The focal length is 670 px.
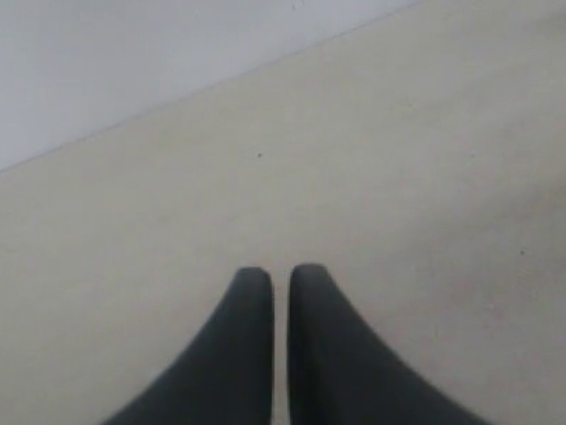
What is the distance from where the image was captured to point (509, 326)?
332 mm

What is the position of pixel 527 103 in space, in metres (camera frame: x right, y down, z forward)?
(0.169, -0.076, 0.467)

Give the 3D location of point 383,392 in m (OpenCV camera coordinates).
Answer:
(0.011, 0.020, 0.078)

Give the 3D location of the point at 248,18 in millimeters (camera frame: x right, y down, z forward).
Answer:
(-33, -185, 632)

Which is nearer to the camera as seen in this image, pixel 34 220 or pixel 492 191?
pixel 492 191

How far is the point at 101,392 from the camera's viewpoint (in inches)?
15.07

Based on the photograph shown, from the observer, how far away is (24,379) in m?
0.410

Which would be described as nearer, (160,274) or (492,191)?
(492,191)

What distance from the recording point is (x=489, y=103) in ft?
1.578

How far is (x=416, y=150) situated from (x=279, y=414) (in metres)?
0.379

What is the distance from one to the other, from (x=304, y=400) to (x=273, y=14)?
1.964 ft

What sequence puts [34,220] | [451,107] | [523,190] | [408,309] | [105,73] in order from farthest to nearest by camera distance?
[105,73] > [34,220] > [451,107] > [523,190] > [408,309]

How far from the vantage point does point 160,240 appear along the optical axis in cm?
47.5

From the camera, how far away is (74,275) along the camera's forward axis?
0.476 metres

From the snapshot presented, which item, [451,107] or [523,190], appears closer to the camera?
[523,190]

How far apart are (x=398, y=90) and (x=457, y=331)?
9.81 inches

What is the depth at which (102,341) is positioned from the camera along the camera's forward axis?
0.413 metres

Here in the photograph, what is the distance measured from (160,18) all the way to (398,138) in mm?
265

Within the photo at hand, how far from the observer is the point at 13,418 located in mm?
388

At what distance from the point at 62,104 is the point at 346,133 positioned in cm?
28.7

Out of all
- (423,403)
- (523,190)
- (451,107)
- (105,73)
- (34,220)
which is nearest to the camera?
(423,403)

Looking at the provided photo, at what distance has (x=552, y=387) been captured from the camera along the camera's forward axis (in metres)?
0.302
